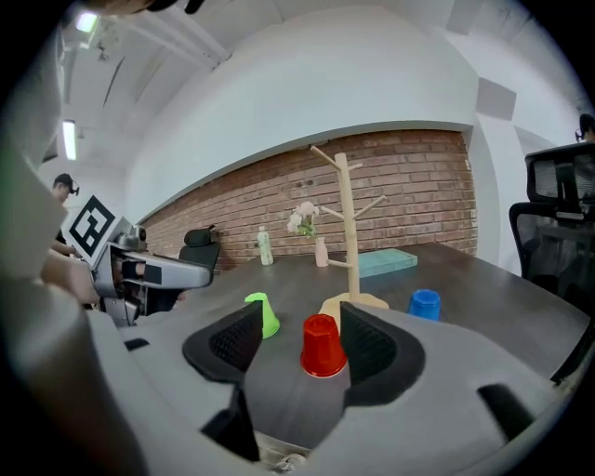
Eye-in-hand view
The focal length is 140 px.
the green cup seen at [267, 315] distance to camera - 25.9cm.
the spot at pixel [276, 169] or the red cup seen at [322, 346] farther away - The spot at pixel [276, 169].
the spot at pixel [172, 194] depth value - 114.5cm.
